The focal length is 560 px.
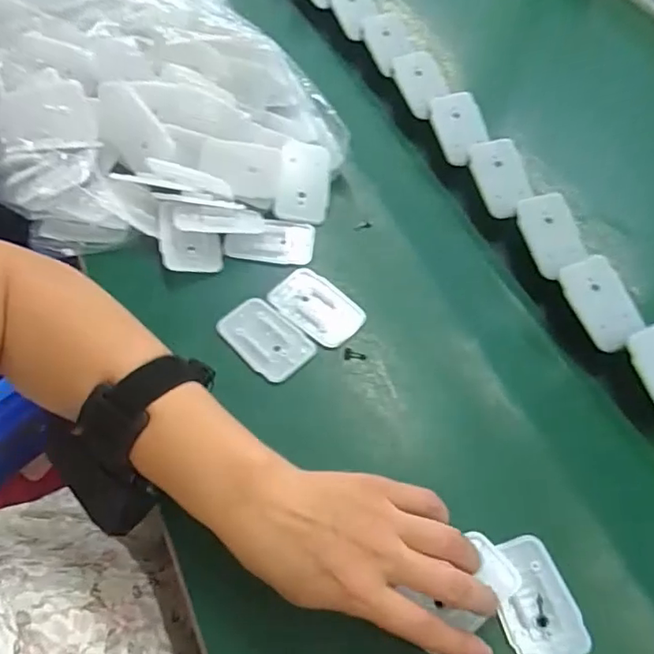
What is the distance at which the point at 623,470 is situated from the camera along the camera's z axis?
399 mm

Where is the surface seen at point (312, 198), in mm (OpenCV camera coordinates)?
(-11, -104, 475)

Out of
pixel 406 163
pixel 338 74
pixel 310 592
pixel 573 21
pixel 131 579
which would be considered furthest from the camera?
pixel 573 21

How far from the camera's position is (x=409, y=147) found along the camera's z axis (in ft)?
1.76

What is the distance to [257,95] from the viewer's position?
512mm

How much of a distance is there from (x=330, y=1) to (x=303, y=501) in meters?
0.53

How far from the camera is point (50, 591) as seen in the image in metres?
0.33

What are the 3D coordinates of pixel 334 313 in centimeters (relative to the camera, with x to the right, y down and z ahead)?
(0.6, -0.9, 42.2)

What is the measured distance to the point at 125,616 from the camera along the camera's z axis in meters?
0.34

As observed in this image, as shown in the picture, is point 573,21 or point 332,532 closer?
point 332,532

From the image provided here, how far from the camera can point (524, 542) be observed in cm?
33.0

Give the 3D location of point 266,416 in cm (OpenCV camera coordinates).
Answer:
(-4.1, 6.2, 37.7)

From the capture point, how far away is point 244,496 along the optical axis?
0.28 m

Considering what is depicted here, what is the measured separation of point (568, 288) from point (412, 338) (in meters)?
0.12

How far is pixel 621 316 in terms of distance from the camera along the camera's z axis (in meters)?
0.40

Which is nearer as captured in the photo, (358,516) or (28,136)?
(358,516)

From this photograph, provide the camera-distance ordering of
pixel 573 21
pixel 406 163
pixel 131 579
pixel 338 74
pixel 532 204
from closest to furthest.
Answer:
pixel 131 579 < pixel 532 204 < pixel 406 163 < pixel 338 74 < pixel 573 21

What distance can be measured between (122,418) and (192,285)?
0.545 ft

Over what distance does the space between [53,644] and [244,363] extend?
20.2 centimetres

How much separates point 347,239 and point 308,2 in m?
0.33

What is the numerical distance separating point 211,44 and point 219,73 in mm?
23

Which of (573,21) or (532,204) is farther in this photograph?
(573,21)

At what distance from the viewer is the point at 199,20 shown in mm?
492
